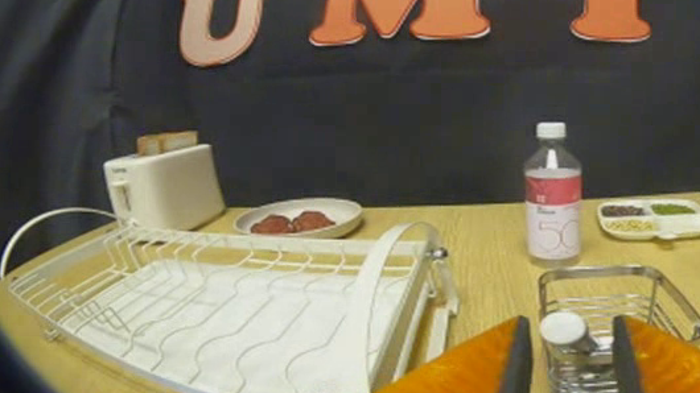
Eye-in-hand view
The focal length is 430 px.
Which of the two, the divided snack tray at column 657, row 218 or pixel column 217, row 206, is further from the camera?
Pixel column 217, row 206, it's more distant.
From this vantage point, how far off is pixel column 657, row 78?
Around 56.3 centimeters.
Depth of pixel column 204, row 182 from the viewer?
Looks like 74.3 centimeters.
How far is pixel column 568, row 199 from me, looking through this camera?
It's about 38.1 centimeters away.
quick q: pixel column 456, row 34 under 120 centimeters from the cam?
Yes
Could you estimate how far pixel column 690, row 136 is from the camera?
It's roughly 56.1 centimeters from the lens.
